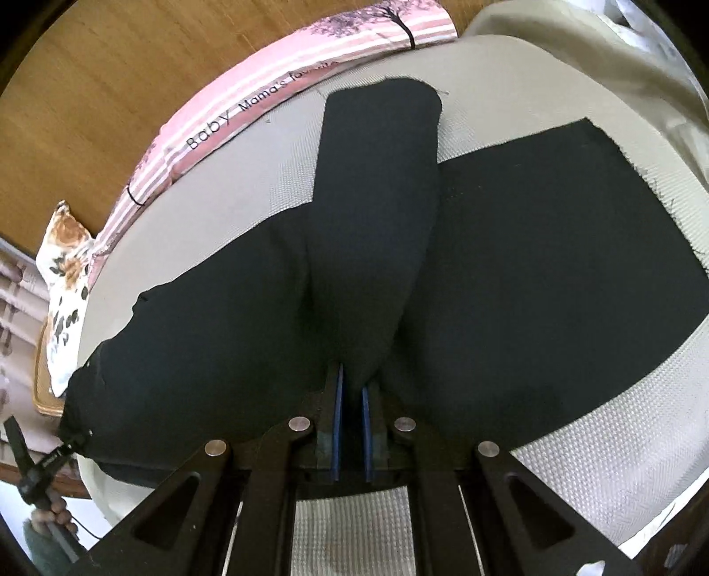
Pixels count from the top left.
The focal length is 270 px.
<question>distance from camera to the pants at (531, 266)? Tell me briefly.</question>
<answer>122 millimetres or so.</answer>
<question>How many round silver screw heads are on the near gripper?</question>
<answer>There are four round silver screw heads.</answer>
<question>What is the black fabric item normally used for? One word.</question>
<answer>Wearing</answer>
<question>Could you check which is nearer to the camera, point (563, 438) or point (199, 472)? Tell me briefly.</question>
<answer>Looks like point (199, 472).</answer>
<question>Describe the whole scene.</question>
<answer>A black garment is spread over a pale, woven-textured surface, with the dark gripper reaching in from the bottom. A pink striped item with writing and a floral cushion sit along the far edge, and beige fabric lies at the upper right. At the lower left, a hand holds another dark device.</answer>
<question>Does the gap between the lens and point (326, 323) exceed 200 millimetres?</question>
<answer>No</answer>
